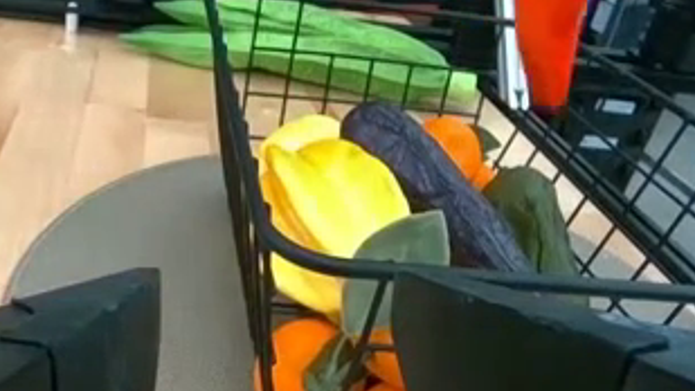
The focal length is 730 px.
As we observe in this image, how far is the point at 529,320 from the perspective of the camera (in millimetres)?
78

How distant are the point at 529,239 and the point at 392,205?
11.8cm

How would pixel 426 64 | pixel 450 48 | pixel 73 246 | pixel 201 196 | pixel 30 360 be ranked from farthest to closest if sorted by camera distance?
pixel 450 48, pixel 426 64, pixel 201 196, pixel 73 246, pixel 30 360

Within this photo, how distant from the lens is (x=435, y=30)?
807mm

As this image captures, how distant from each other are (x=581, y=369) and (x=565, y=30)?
8.58 inches

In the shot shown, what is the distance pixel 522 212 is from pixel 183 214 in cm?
19.4

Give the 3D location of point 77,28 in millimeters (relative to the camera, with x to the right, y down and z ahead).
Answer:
(-269, -167, 687)

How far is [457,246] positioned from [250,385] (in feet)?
0.369

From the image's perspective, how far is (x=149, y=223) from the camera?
413 mm

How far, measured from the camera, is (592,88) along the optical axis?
769mm

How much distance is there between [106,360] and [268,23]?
640 mm

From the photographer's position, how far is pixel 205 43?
0.659 m

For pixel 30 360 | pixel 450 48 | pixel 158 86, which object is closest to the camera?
pixel 30 360

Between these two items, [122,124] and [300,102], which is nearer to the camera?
[122,124]

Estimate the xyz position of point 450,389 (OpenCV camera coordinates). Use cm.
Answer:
(1.2, 2.4, 9.3)

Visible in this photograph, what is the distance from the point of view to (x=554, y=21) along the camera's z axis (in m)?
0.267

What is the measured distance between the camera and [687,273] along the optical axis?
51.1 cm

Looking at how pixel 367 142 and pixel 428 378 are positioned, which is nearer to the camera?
pixel 428 378

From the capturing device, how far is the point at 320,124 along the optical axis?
394 millimetres

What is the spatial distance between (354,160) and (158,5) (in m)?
0.452

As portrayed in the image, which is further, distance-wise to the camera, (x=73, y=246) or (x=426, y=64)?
(x=426, y=64)

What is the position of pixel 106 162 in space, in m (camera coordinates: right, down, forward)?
(-0.160, -0.022, 0.465)

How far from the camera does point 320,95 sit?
0.663 meters
